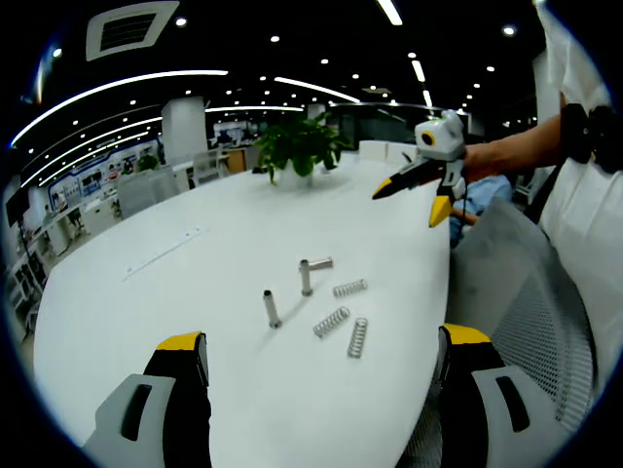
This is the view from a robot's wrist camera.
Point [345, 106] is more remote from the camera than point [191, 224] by 456.0 centimetres.
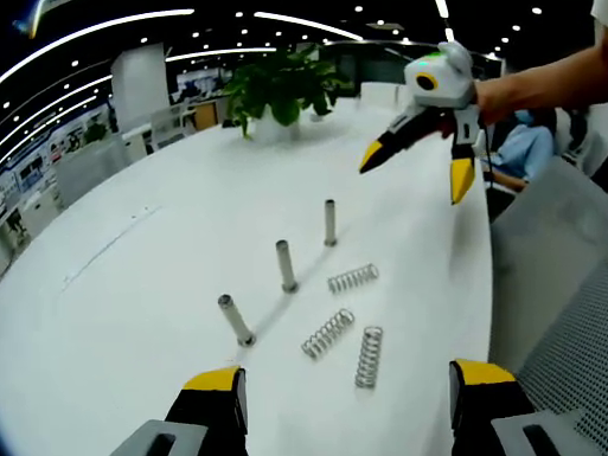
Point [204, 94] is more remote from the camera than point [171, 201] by 471.9 centimetres.
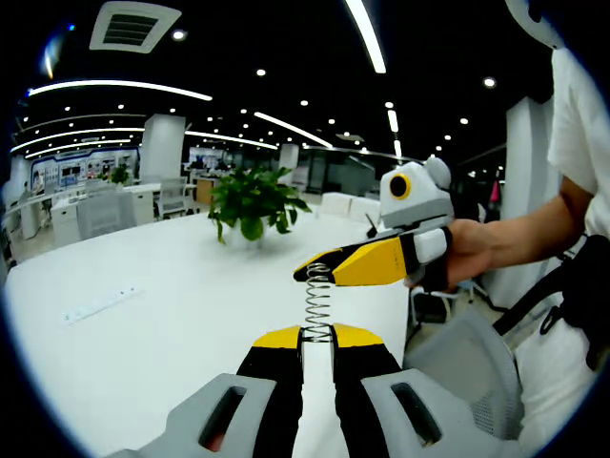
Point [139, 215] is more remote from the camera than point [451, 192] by 166.5 centimetres.
